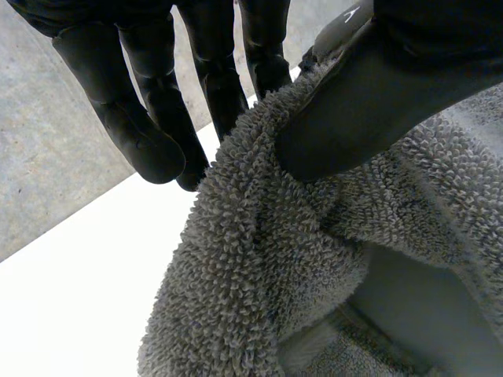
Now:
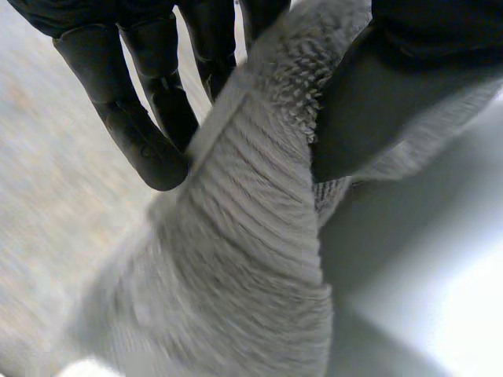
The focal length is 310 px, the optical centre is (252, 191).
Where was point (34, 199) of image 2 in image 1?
out of view
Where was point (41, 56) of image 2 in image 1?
out of view
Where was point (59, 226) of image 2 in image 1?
out of view
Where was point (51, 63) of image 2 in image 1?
out of view
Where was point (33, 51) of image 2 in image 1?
out of view
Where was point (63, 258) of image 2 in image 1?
out of view
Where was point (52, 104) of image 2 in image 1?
out of view
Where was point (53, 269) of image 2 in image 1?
out of view
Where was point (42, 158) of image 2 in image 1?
out of view
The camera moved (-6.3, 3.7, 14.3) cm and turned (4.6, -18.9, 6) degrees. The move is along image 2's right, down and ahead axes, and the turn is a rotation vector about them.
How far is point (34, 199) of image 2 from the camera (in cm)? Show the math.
In image 1: out of view, so can't triangulate
Depth ≈ 52.3 cm
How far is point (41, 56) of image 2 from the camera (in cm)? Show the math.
In image 1: out of view, so can't triangulate
Depth ≈ 50.7 cm
